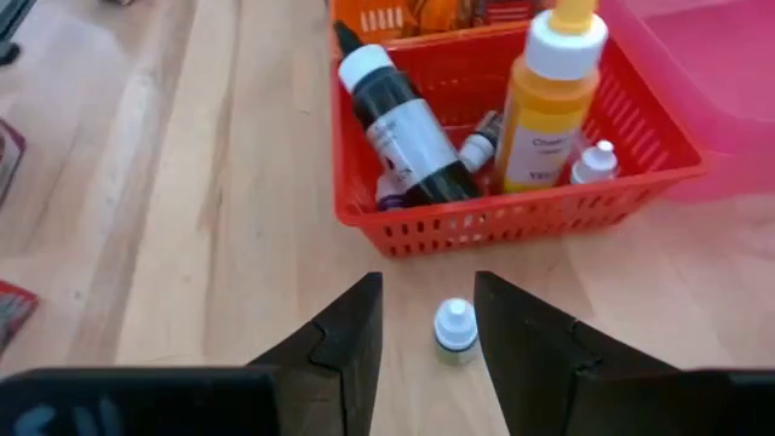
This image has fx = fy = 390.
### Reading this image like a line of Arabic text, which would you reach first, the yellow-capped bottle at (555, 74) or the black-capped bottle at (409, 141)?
the yellow-capped bottle

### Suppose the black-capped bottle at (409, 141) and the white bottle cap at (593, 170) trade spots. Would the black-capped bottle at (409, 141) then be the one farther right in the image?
yes

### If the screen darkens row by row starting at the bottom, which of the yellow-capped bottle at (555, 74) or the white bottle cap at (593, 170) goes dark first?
the white bottle cap

